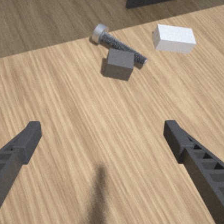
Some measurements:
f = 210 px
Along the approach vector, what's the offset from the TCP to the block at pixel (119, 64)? About 17.4 cm.
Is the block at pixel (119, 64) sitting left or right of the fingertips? Looks like right.
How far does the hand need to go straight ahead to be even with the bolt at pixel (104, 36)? Something like 23.1 cm.
